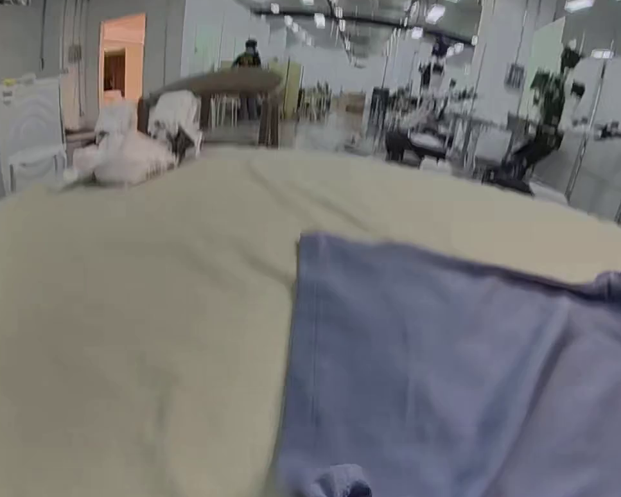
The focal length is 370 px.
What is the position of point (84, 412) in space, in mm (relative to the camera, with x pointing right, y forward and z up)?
(-148, 188, -95)

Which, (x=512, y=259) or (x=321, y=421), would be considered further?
(x=512, y=259)

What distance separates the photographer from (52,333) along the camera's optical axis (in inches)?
10.10

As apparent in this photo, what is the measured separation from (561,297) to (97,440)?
49.8 cm

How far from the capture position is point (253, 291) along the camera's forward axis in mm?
334

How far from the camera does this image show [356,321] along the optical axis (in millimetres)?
299

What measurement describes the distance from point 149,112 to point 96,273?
4.558ft

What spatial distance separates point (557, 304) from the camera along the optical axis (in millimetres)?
368

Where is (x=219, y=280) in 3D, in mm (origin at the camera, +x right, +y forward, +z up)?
(-89, 349, -29)

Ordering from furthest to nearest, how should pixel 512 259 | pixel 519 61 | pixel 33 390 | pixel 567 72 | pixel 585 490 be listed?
pixel 519 61, pixel 567 72, pixel 512 259, pixel 33 390, pixel 585 490

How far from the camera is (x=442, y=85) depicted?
148.54 inches

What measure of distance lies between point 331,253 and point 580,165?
12.403 feet

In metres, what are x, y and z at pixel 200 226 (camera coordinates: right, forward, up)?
(-0.145, 0.478, 0.034)

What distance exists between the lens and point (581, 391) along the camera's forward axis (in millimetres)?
229

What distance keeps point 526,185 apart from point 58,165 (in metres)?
2.947

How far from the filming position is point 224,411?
20.3 centimetres

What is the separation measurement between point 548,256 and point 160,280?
591mm

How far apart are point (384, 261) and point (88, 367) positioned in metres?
0.317

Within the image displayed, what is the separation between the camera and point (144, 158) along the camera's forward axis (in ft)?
2.326

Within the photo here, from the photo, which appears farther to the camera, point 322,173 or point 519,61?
point 519,61

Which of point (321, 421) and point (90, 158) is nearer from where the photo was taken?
point (321, 421)

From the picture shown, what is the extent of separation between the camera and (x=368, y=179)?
82.1cm

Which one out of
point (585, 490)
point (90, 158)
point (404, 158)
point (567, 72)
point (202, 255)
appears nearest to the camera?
point (585, 490)
